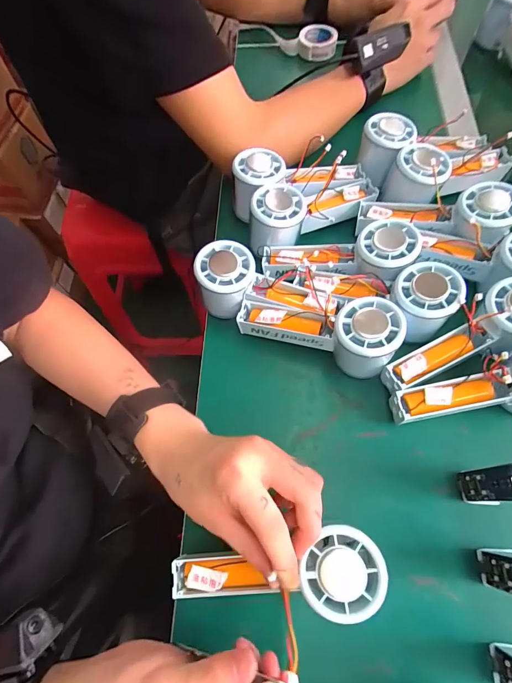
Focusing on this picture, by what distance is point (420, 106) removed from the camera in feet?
1.802

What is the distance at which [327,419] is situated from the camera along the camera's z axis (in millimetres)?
316

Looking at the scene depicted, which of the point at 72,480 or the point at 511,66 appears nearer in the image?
the point at 72,480

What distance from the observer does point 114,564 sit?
30.7 cm

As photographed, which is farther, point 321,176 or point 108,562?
point 321,176

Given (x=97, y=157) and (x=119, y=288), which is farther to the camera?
(x=119, y=288)

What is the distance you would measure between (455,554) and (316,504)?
152mm

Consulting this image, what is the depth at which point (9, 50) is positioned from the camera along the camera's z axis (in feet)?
1.458

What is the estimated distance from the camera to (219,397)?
1.170ft

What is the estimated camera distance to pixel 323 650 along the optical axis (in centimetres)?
22.8

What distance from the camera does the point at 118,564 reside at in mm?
308

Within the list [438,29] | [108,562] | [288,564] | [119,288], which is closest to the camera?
[288,564]

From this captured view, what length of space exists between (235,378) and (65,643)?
28.7cm

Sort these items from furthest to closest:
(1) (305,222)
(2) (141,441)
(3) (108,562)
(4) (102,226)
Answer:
(4) (102,226) > (1) (305,222) > (3) (108,562) > (2) (141,441)

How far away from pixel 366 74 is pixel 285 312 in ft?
1.116

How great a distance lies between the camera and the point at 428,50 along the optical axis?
1.692 ft

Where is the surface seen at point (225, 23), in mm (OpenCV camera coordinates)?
(-53, -527, 633)

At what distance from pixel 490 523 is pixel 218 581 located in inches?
8.87

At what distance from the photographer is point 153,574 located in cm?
31.3

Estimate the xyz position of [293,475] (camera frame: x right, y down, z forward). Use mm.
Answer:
(24, 90, 211)

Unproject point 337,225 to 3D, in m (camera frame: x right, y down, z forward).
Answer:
(0.095, -0.131, 0.416)

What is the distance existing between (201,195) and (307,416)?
0.414m

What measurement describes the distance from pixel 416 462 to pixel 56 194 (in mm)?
1267
